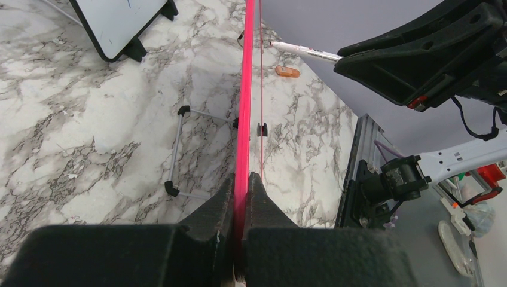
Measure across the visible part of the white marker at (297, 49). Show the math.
Physical size ≈ 7.3 cm
Edge pixels: (270, 43), (339, 59)
Size in the image = √((339 − 270)² + (59 − 43)²) = 71 px
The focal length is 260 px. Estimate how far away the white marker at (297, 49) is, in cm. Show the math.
Depth = focal length × physical size ÷ size in the image = 260 × 7.3 ÷ 71 = 26.7 cm
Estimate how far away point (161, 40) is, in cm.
47.6
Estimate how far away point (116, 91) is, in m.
0.38
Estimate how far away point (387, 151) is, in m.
0.80
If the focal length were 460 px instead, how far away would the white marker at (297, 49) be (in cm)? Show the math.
Depth = focal length × physical size ÷ size in the image = 460 × 7.3 ÷ 71 = 47.3 cm
